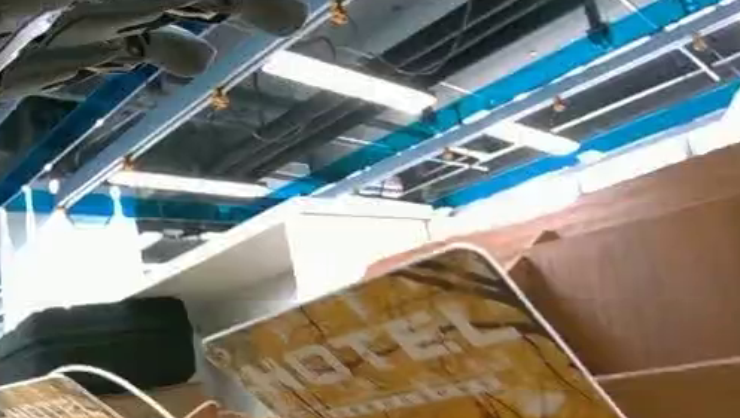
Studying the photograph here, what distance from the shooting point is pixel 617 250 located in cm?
20.9

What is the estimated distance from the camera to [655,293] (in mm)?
200

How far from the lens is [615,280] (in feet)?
0.684

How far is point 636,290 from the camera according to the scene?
0.669ft

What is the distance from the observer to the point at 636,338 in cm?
20.2

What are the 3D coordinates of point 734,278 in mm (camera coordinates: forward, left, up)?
(187, -100, -20)

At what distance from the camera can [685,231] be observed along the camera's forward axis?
0.645ft

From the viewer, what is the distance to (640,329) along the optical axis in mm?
202

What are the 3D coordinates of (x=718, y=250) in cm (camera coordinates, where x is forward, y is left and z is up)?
(19.0, -9.7, -1.2)

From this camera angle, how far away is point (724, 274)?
0.619ft

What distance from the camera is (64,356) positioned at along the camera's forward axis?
659mm
